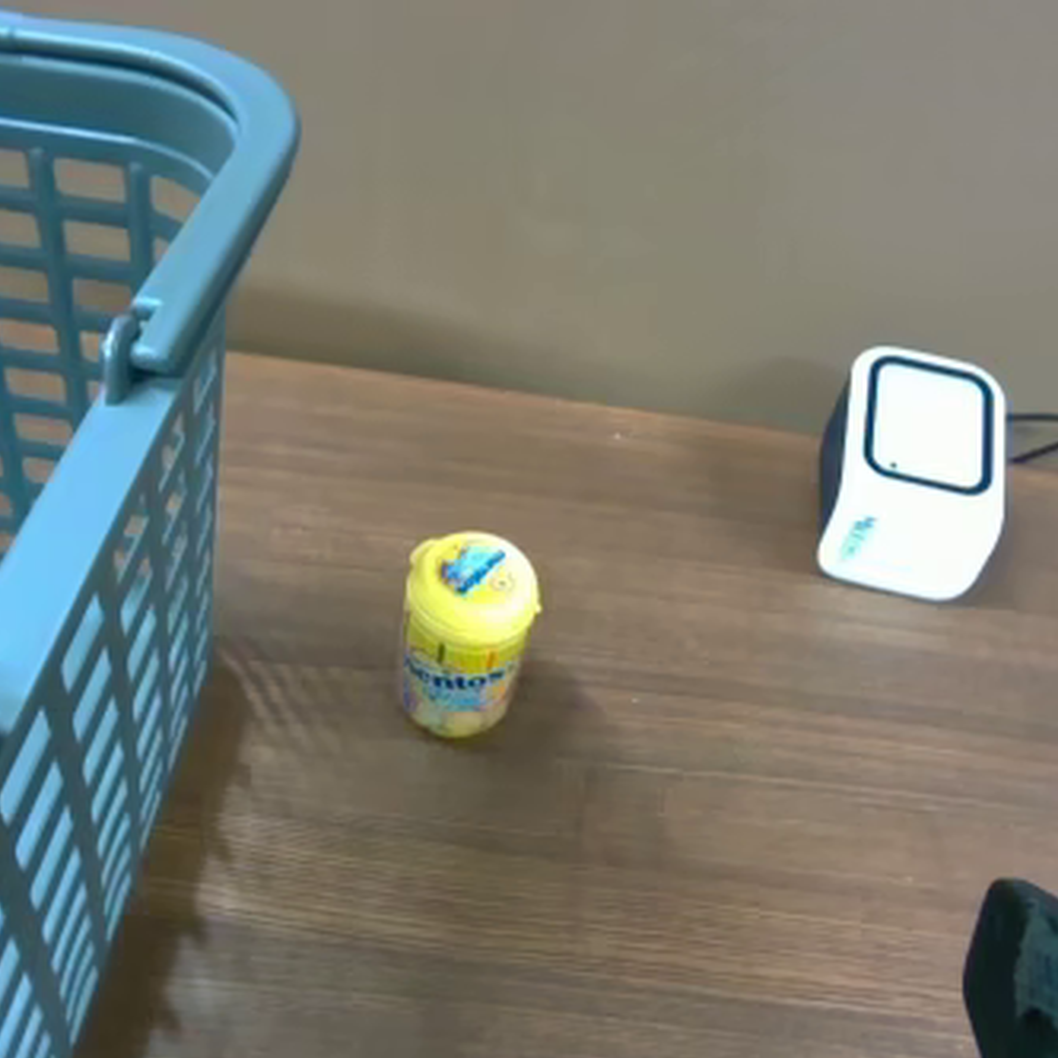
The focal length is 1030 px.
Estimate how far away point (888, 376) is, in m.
0.58
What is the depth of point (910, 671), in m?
0.55
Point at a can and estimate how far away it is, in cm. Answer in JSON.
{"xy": [471, 586], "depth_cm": 43.6}
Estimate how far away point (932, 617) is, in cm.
58.0
